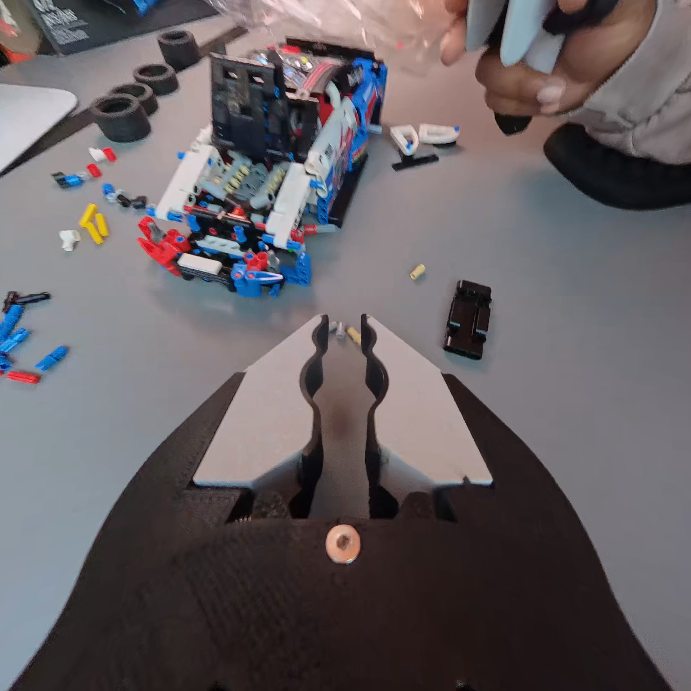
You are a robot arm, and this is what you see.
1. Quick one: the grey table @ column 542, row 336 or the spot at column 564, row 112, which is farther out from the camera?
The spot at column 564, row 112
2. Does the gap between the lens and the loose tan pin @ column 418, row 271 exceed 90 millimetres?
Yep
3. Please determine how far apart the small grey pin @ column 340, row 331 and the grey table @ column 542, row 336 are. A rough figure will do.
134 millimetres
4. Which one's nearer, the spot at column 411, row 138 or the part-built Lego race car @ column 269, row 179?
The part-built Lego race car @ column 269, row 179
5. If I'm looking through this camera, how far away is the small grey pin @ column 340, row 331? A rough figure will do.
181 millimetres
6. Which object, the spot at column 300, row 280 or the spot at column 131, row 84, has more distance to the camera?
The spot at column 131, row 84
